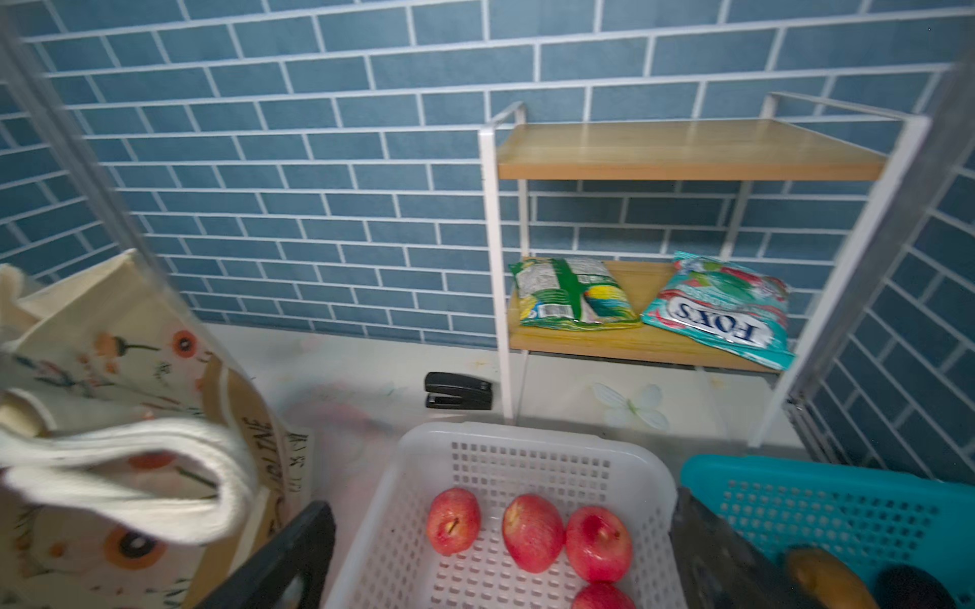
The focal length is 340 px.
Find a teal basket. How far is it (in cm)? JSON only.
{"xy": [885, 518], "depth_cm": 31.2}
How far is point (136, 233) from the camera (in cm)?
66.8
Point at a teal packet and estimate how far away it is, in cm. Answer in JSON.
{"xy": [719, 303], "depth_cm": 37.1}
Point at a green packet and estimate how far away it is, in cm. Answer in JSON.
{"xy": [570, 295], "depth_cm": 39.4}
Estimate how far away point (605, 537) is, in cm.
32.3
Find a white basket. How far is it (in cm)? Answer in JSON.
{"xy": [502, 462], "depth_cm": 36.7}
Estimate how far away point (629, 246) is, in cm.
49.9
